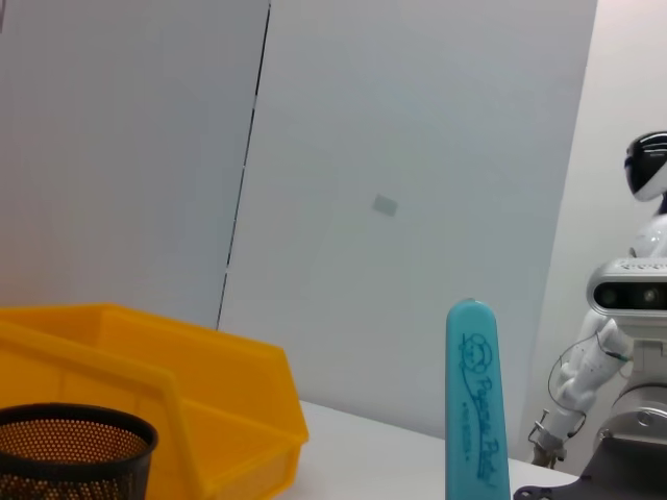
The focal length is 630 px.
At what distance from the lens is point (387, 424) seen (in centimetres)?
78.9

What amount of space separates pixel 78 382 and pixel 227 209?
0.440m

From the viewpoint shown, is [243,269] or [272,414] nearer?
[272,414]

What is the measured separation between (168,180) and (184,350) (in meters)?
0.233

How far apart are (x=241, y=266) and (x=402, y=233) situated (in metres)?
0.220

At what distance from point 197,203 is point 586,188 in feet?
6.395

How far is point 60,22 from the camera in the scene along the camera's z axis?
1.677ft

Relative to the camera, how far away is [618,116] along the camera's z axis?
2327mm

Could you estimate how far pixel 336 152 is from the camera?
812 mm

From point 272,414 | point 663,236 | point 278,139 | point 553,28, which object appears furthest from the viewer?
point 663,236

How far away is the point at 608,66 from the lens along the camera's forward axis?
2.337 m

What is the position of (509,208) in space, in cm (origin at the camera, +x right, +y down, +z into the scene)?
(21.7, -5.2, 75.6)

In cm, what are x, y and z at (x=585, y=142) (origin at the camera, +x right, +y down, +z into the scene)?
(95.0, -40.7, 235.2)

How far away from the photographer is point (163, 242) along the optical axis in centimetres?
70.1

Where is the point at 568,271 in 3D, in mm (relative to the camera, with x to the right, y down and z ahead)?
(894, 69, 2360)

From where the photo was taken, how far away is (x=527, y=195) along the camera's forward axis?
0.751 m

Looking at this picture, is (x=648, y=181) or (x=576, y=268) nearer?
(x=648, y=181)

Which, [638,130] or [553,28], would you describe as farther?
[638,130]

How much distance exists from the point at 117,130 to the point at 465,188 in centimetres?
40.4

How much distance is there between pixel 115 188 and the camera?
0.609 metres

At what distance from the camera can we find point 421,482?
60.1 cm

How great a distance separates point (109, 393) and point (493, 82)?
572mm

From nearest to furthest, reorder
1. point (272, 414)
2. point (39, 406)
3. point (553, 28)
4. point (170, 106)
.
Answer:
point (39, 406) < point (272, 414) < point (170, 106) < point (553, 28)
